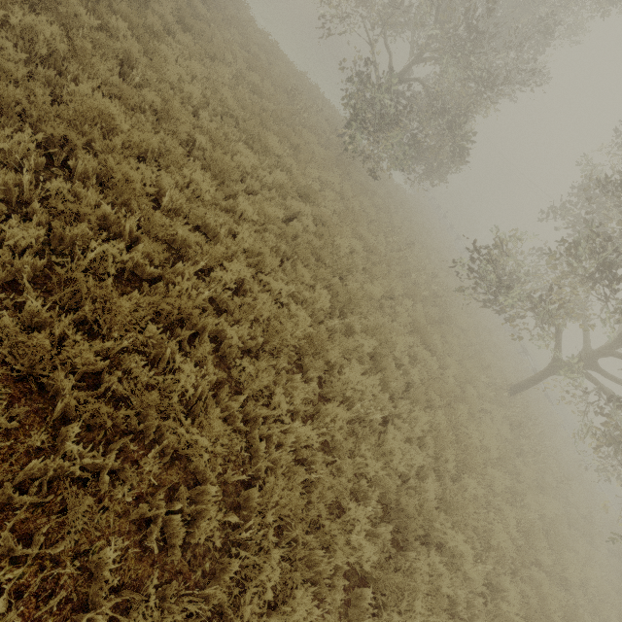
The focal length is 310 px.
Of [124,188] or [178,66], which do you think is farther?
[178,66]

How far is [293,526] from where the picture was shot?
138 inches

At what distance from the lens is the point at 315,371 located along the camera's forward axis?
543 centimetres

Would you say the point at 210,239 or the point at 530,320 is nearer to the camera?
the point at 210,239

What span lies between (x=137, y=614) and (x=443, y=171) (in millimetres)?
21681

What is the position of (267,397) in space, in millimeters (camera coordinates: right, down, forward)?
(-659, 1312, 4742)

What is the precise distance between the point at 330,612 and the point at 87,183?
6.13m

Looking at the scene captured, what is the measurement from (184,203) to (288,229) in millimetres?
2350

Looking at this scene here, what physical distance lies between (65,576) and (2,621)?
353 millimetres

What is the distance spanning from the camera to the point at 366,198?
1441cm

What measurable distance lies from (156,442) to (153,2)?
11321 mm

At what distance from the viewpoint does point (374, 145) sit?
13.0m

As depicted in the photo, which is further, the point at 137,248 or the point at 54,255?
the point at 137,248

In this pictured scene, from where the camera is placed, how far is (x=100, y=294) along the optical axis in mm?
3270

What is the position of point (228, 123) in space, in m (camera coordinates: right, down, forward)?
(-2.21, -5.04, 8.38)

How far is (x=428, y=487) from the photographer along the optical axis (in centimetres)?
579

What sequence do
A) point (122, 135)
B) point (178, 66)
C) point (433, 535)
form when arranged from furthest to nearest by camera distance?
point (178, 66) > point (433, 535) > point (122, 135)

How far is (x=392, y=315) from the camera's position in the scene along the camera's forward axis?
31.6 ft

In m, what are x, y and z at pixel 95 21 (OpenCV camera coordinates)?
(-4.02, -5.39, 5.80)

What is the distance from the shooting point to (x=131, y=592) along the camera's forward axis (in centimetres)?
250

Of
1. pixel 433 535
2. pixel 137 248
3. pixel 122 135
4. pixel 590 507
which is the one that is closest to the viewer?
pixel 137 248

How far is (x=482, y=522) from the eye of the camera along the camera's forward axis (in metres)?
6.39

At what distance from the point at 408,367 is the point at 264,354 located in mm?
4707
